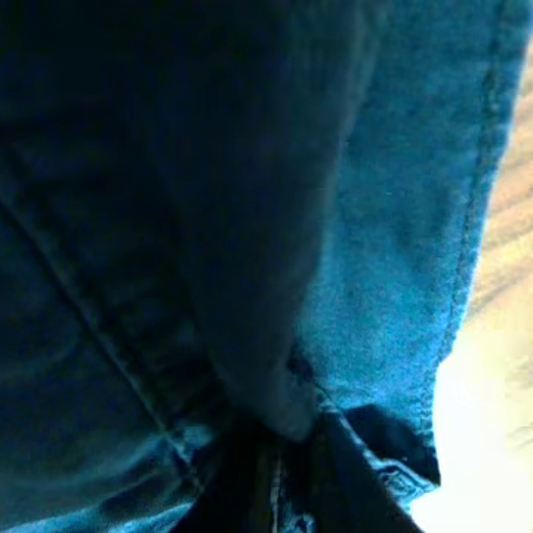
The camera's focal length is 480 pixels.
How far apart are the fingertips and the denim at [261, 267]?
around 3.7 cm
